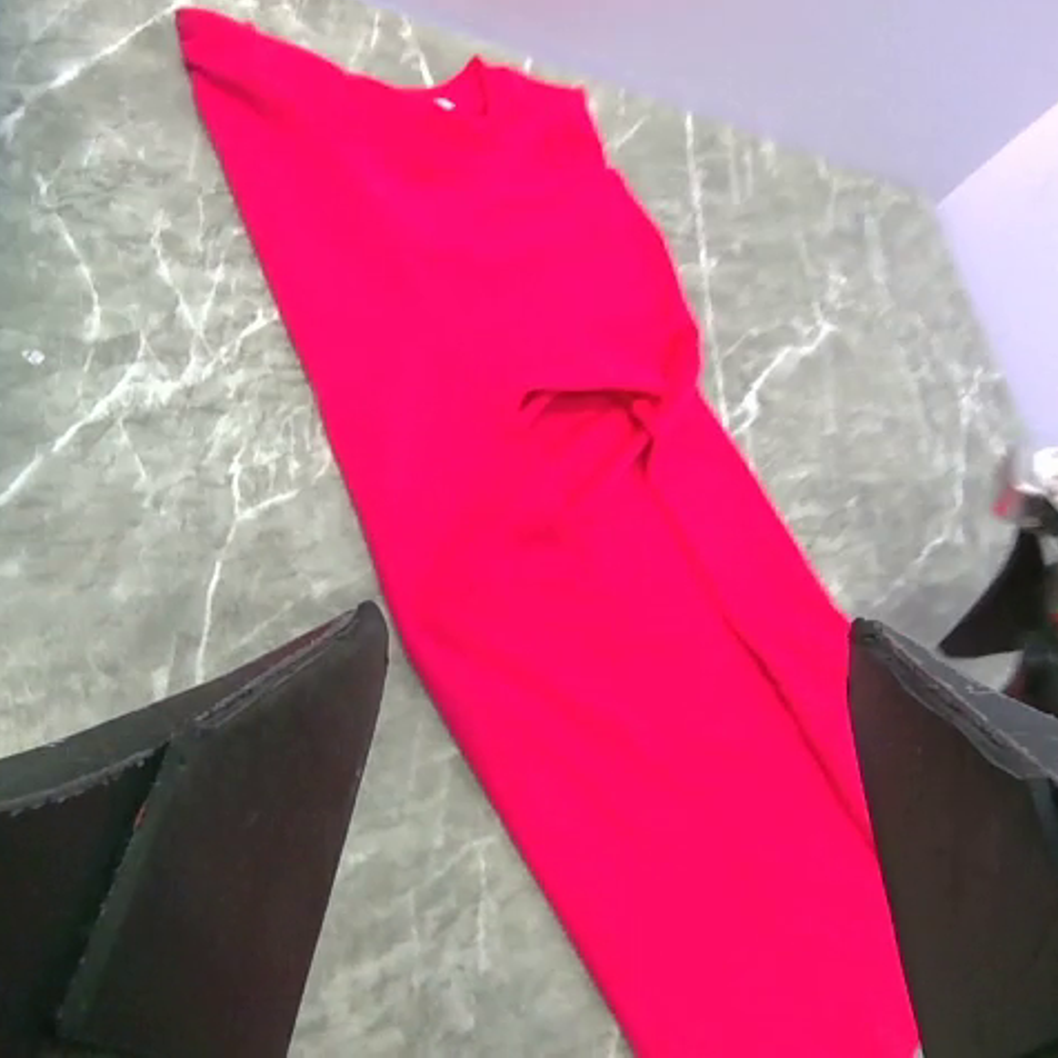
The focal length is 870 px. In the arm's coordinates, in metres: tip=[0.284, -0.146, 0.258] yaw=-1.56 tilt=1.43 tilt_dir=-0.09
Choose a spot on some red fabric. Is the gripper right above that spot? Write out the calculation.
Red fabric: pixel (623, 634)
Where the gripper would land: (265, 837)
Error right in the image ≈ 0.154 m
Error up in the image ≈ 0.119 m
Image right, in the arm's axes = (cos(yaw), sin(yaw)) = (cos(-1.56), sin(-1.56)) = (0.011, -1.000)
Image up, in the arm's axes = (-sin(yaw), cos(yaw)) = (1.000, 0.011)
Move = error right × image right + error up × image up = 0.154 × (0.011, -1.000) + 0.119 × (1.000, 0.011) = (0.121, -0.153) m
Goal = tip + move = (0.284, -0.146) + (0.121, -0.153) = (0.405, -0.299) m
Distance to move = √(0.121² + (-0.153)²) = 0.195 m
Lined up (within 0.02 m)? 0.195 ≥ 0.02, so no
